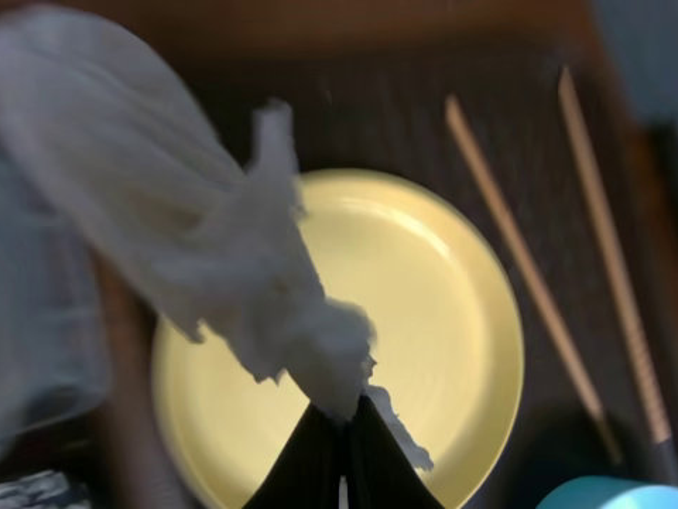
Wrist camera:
Between pixel (533, 386) and pixel (134, 461), the lens is nearest to pixel (134, 461).
In the depth comparison of pixel (288, 71) and pixel (263, 464), the closer one is pixel (263, 464).
The straight-line distance between pixel (656, 488) and pixel (134, 461) is 0.269 m.
Pixel (656, 488) lies at roughly 0.241 m from the camera.
Measured from the camera, pixel (438, 171) is 0.277 m away.
From where the picture was taken, pixel (221, 72) is about 0.251 m away.
A string stretched from pixel (438, 171) to pixel (533, 386) would measure 0.142 m.
